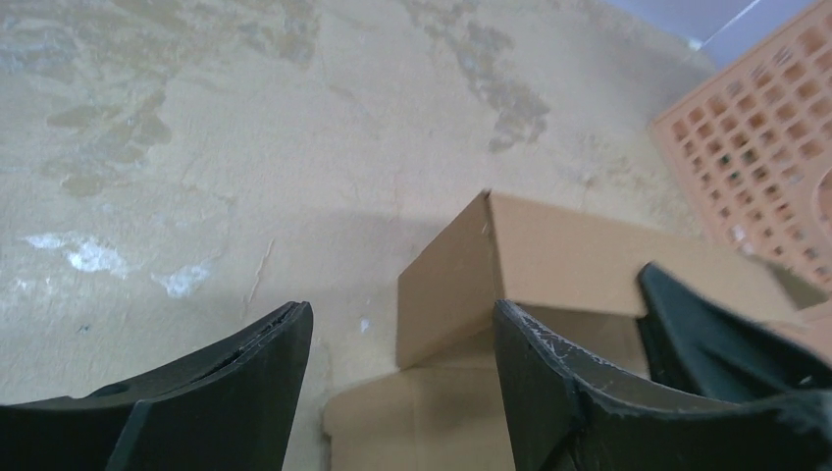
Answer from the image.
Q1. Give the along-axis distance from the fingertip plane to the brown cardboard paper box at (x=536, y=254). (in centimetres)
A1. roughly 3.0 cm

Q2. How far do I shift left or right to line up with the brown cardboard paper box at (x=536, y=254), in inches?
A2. 2.1 in right

